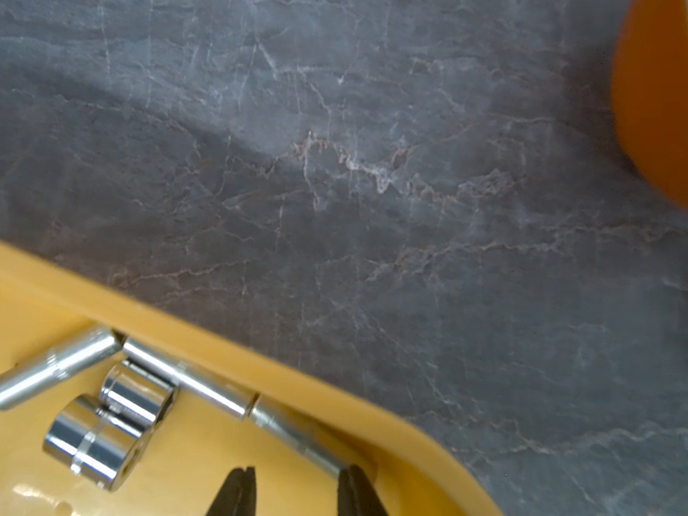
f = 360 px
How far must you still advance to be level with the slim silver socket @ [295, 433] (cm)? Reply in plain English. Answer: Around 2.1 centimeters forward.
